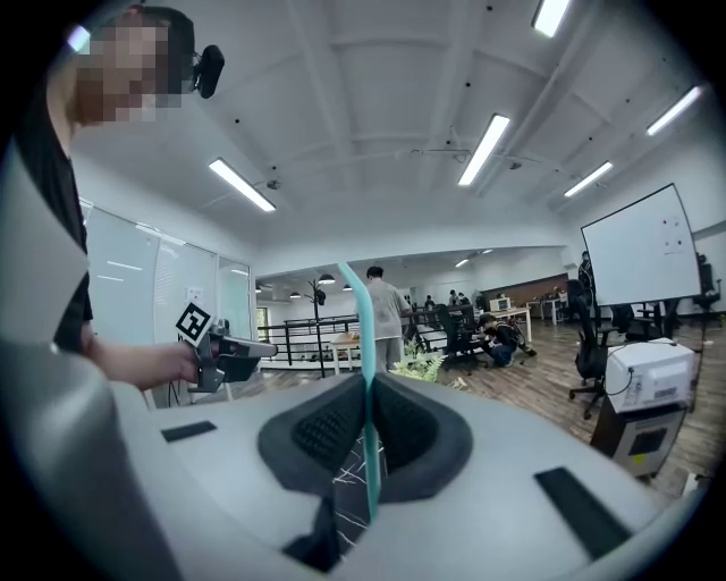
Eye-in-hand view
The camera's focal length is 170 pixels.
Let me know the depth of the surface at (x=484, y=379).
192.7 centimeters or so.
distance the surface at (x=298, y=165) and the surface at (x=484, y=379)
About 452.1 centimeters.
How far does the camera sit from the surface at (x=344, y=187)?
About 335.4 centimeters.
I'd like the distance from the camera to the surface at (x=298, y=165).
The surface at (x=298, y=165) sits about 254.0 centimeters away.
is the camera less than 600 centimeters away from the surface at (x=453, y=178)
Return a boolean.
True
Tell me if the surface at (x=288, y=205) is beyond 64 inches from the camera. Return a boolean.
True
